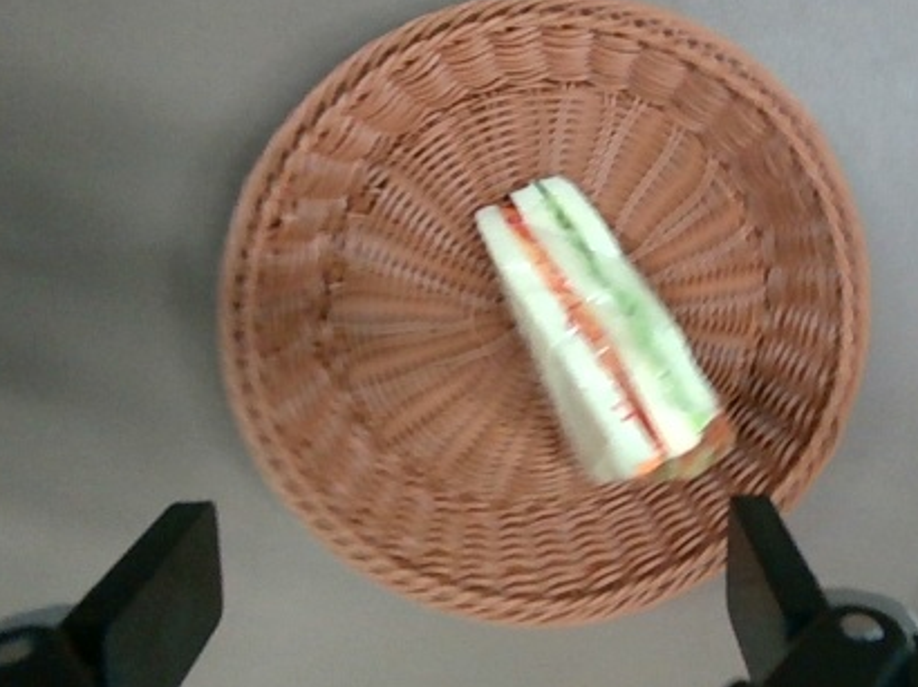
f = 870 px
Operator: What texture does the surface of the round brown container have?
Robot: A woven, wicker-like texture
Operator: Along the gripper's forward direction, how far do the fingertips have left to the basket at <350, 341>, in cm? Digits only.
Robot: 25.6
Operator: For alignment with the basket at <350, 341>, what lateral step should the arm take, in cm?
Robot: 10.3 left
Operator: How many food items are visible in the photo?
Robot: One food item
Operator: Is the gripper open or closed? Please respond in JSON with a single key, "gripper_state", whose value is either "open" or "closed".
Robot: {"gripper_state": "open"}
